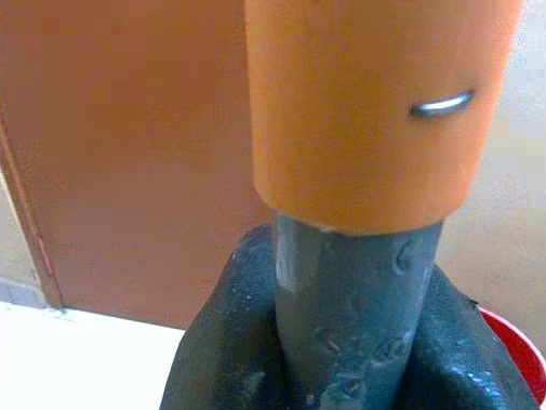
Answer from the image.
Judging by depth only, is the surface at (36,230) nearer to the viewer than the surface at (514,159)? No
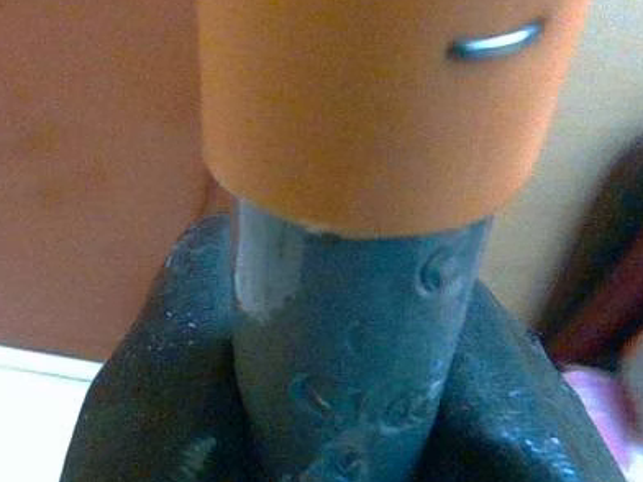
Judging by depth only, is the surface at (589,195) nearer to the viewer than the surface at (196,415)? No
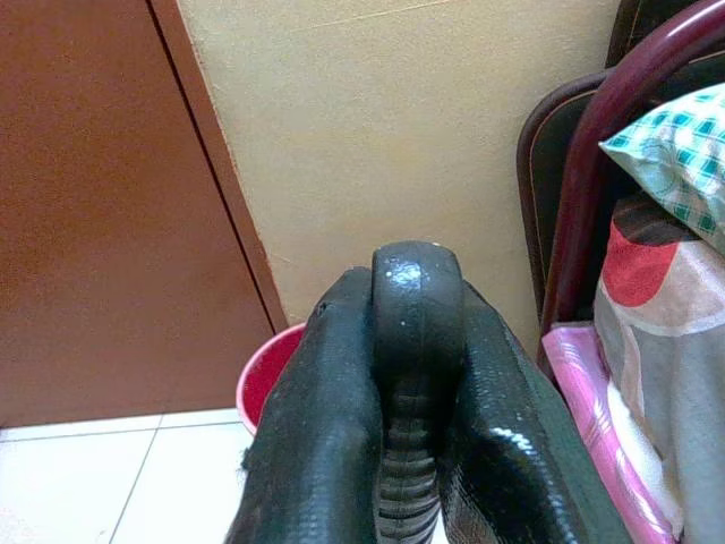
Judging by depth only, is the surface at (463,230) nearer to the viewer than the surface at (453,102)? No
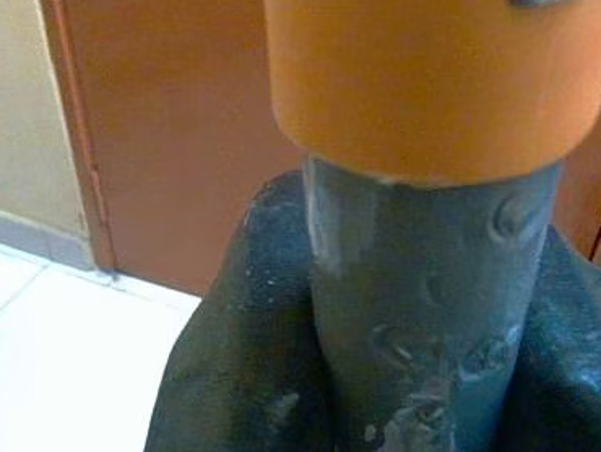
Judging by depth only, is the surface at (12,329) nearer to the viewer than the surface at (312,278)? No
